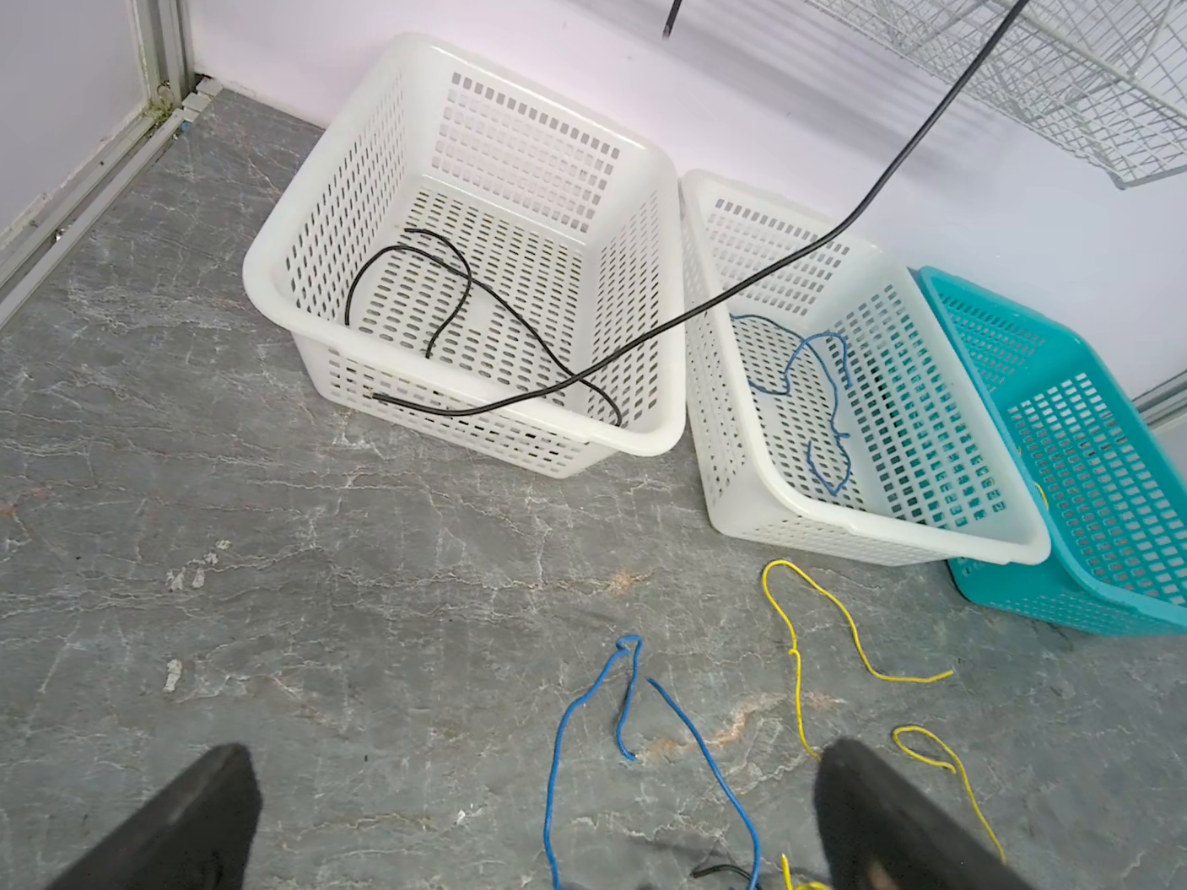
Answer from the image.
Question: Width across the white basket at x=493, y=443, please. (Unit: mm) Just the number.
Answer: 266

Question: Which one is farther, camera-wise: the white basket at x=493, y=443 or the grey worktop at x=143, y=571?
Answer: white basket

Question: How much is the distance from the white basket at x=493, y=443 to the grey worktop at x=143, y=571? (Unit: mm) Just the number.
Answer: 213

